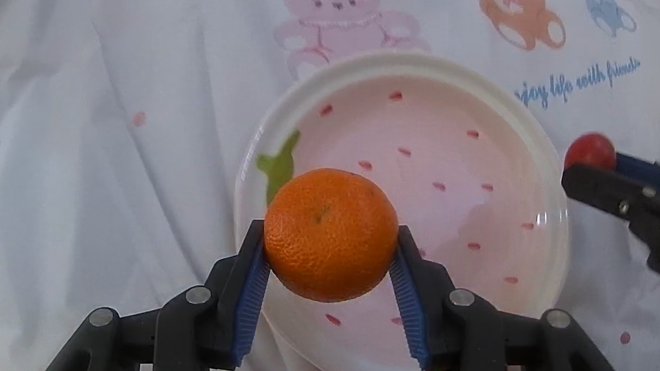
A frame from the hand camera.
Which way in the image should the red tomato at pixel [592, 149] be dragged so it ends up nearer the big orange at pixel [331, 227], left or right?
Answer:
Left
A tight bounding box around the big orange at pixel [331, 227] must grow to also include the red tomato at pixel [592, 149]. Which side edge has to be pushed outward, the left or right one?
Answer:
Right
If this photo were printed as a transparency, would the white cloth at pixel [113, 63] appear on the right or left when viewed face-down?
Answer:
Right
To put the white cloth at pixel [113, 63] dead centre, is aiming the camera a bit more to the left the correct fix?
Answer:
Yes
